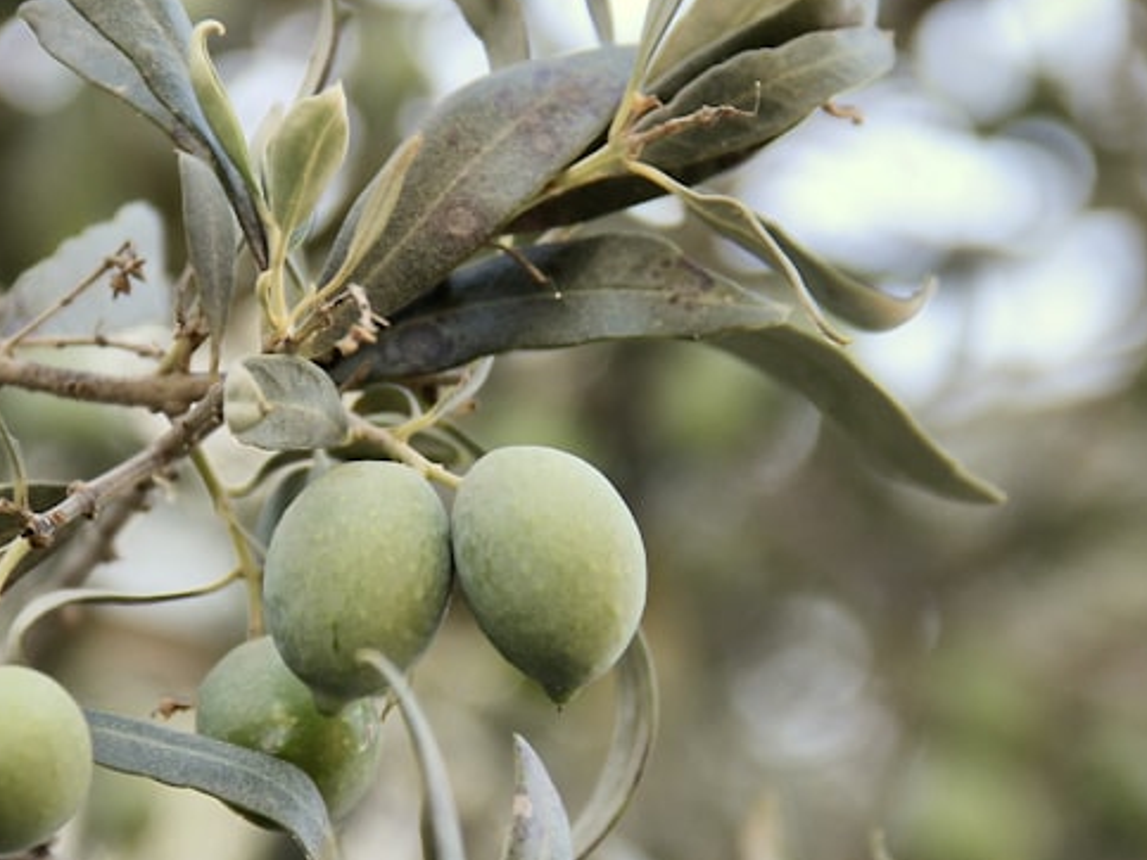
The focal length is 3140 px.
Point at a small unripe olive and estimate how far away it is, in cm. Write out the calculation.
Pixel: (549, 564)
Edge pixels: (509, 445), (587, 683)
Apparent size = √((587 − 509)² + (683 − 445)²) = 250 px
Physical size ≈ 2.3 cm
Depth = focal length × physical size / apparent size = 3140 × 2.3 / 250 = 28.9 cm
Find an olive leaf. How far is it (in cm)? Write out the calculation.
Pixel: (561, 307)
Edge pixels: (338, 364), (775, 302)
Apparent size = √((775 − 338)² + (364 − 302)²) = 441 px
Physical size ≈ 4.4 cm
Depth = focal length × physical size / apparent size = 3140 × 4.4 / 441 = 31.3 cm
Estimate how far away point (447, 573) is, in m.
0.300
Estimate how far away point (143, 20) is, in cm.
30.6
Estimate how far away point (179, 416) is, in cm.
32.0
